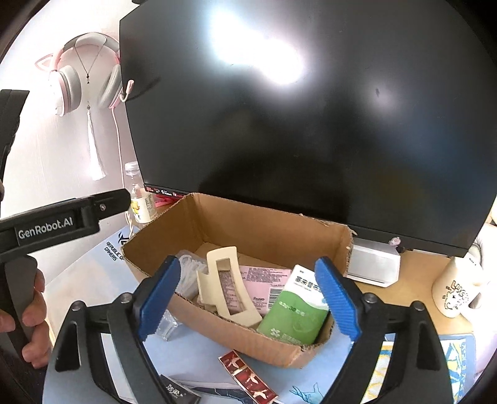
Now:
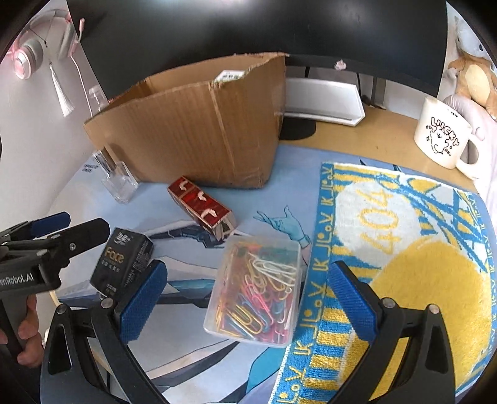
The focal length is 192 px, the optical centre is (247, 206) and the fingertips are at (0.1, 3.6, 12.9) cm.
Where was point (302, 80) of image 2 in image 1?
[354, 247]
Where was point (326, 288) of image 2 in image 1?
out of view
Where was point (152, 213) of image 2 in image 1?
[197, 366]
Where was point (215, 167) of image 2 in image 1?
[269, 358]
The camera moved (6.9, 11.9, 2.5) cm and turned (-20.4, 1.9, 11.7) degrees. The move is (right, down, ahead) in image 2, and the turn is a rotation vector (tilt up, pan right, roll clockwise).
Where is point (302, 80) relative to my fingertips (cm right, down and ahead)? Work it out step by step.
Same point in image 1: (354, 247)
Lens distortion: too large to triangulate
Estimated depth ≈ 22.2 cm
Right of the camera ≈ 7.8 cm
Down from the camera ≈ -18.0 cm
From the fingertips = (right, down, depth) - fingertips = (7.8, -18.0, 22.2) - (0.1, 3.6, 12.9) = (7.7, -21.6, 9.3) cm
Between the fingers? no
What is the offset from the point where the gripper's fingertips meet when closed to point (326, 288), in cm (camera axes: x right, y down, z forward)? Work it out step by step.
Same point in image 1: out of view, so can't triangulate
Estimated depth ≈ 11.6 cm
Right of the camera ≈ 5.4 cm
Down from the camera ≈ 5.6 cm
From the fingertips = (right, down, depth) - fingertips = (5.4, 5.6, 11.6) - (0.1, 3.6, 12.9) = (5.3, 2.0, -1.3) cm
Between the fingers? no
